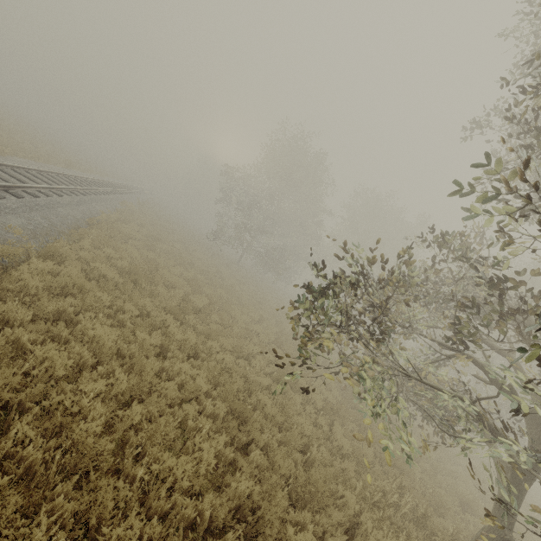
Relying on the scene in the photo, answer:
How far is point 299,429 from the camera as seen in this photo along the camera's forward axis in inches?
302

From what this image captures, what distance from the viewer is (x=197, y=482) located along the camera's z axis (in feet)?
15.6

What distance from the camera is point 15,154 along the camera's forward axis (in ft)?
55.1

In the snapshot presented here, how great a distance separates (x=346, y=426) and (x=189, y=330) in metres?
6.60

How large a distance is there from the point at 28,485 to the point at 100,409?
1146 mm

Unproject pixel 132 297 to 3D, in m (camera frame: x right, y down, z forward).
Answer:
(-4.50, 0.89, 9.07)

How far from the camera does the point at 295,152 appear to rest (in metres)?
32.1

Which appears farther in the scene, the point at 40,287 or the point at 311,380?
the point at 311,380

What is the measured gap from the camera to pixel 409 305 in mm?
6026

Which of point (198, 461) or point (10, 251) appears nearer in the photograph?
point (198, 461)

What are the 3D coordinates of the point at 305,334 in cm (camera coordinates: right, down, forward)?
(80, 145, 630)

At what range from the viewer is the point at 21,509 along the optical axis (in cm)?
316

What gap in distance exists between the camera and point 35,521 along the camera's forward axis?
2923 millimetres

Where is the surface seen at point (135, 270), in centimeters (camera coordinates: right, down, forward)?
(-512, -2, 1051)

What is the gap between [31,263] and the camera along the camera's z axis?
7.17 m

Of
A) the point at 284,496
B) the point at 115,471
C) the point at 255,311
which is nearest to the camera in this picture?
the point at 115,471

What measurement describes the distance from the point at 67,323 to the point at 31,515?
414 cm

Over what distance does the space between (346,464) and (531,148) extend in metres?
8.08

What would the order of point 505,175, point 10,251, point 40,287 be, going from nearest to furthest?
point 40,287, point 10,251, point 505,175

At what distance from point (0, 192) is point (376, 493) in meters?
14.2

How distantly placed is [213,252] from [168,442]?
1095 inches

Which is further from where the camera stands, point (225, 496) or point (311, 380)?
point (311, 380)
